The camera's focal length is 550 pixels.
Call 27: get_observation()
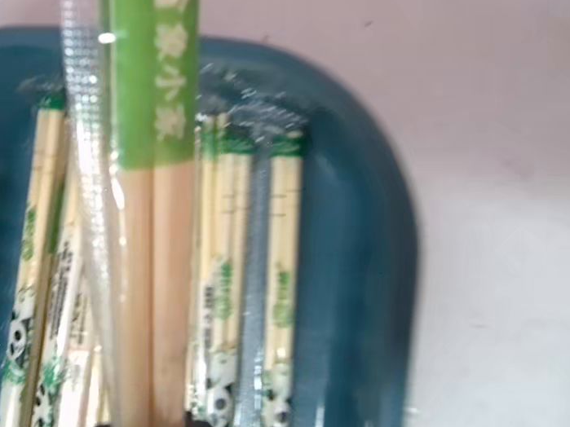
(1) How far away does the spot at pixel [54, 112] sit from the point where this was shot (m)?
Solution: 0.190 metres
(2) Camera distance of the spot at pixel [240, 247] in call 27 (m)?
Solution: 0.200 metres
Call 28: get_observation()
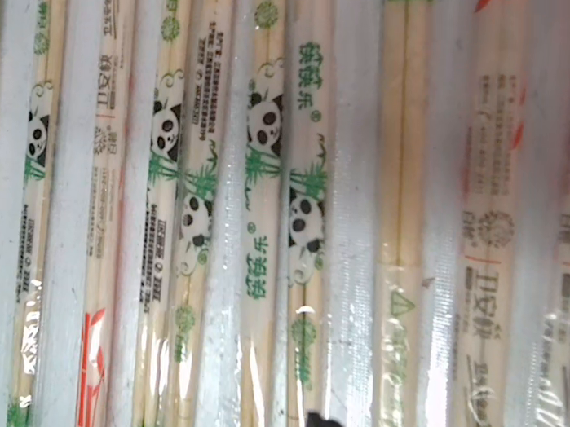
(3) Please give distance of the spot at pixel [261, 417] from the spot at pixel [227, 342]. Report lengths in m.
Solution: 0.024 metres
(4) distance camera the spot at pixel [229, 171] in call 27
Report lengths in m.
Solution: 0.197 metres
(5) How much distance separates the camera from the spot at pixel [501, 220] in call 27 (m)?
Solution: 0.200 metres
